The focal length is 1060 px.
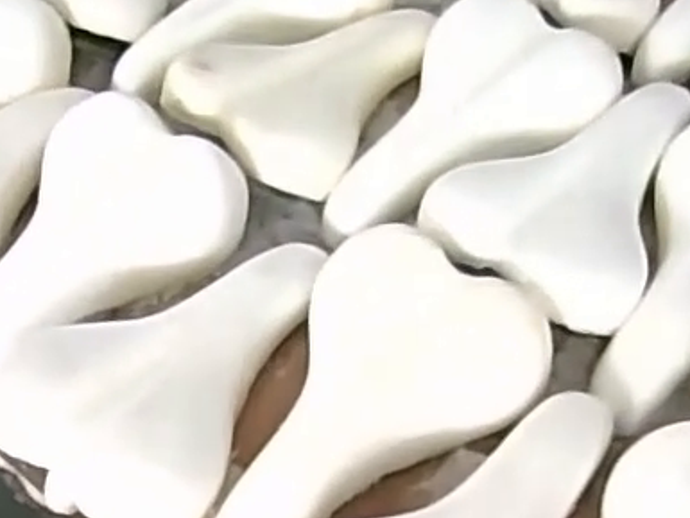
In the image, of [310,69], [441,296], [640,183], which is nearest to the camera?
[441,296]

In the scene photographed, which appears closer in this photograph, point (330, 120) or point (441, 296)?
point (441, 296)

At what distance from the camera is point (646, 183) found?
0.757 metres

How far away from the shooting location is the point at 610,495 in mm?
618

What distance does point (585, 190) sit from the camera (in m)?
0.734

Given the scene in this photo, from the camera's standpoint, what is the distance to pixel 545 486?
0.598 meters

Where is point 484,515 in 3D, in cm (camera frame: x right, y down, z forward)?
(7.7, 14.2, 58.3)

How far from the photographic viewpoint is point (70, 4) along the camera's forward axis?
87.0 cm

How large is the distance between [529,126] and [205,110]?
24.8cm

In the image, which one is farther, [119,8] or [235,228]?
[119,8]

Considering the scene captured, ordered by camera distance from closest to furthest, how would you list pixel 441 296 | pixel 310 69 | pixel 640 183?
pixel 441 296, pixel 640 183, pixel 310 69

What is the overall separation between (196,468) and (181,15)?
1.374 feet

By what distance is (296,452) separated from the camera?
0.637 meters

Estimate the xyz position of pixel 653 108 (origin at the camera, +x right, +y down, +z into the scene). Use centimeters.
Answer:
(22.5, -11.0, 79.3)

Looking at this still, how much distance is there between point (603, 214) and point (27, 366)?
39.1 centimetres

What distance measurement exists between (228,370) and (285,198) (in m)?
0.180

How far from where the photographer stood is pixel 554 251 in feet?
2.352

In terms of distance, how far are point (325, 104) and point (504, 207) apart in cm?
16.8

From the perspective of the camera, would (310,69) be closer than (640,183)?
No

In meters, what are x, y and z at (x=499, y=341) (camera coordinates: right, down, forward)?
(0.095, 0.051, 0.657)

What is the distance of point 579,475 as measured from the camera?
61.9 centimetres

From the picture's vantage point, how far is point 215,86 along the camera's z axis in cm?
80.3

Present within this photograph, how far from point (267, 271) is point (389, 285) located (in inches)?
3.43
